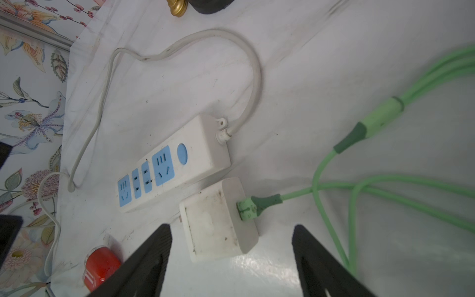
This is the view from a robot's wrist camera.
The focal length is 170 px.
1. I need to know whether the white charger block is less than 0.02 m from the hand's fingertips. True or false?
false
